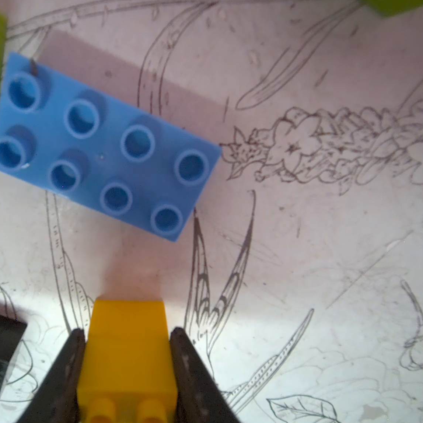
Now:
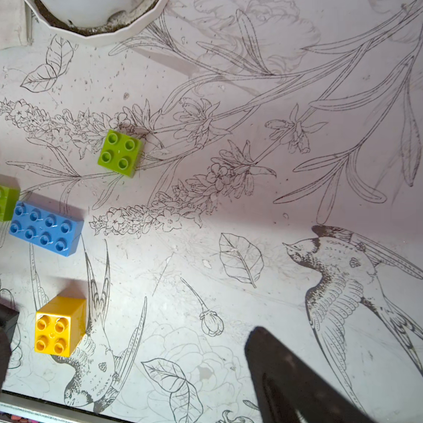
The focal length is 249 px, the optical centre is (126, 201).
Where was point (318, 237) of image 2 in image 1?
out of view
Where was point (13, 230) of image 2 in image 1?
[7, 157]
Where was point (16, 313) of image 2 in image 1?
[20, 324]
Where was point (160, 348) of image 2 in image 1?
[310, 383]
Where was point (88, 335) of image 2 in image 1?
hidden
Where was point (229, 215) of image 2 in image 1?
out of view
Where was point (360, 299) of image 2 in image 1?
out of view
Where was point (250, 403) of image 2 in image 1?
out of view
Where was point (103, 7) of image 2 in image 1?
out of view
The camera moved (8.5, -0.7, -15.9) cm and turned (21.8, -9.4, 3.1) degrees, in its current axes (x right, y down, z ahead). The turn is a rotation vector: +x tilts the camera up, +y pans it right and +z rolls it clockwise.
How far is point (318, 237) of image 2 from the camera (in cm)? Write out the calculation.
Same point in image 1: out of view, so can't triangulate
Depth by eye ~ 20.7 cm
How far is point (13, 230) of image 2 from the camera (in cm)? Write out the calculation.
Same point in image 1: (7, 157)
Lens distortion: small
Corrected for the turn = (7, 157) rotated by (-21.8, 9.4, -3.1) degrees = (54, 258)
Parallax in x = 54 - 13 = 41 px
Pixels from centre = 54 - 126 = -72 px
Depth = (focal length * move right - pixels from centre * move ahead) / parallax = (249 * 8.5 - (-72) * (-15.9)) / 41 = (2116.5 - 1144.8) / 41 = 971.7 / 41 = 23.7 cm
